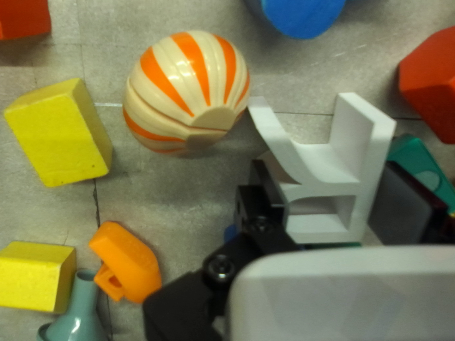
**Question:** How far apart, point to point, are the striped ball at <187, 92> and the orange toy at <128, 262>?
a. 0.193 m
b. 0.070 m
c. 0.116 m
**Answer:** c

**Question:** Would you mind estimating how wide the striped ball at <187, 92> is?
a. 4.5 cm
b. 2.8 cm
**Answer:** a

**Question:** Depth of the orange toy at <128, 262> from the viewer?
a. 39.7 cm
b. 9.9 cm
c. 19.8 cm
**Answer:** c

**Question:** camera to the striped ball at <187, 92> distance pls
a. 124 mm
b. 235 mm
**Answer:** a

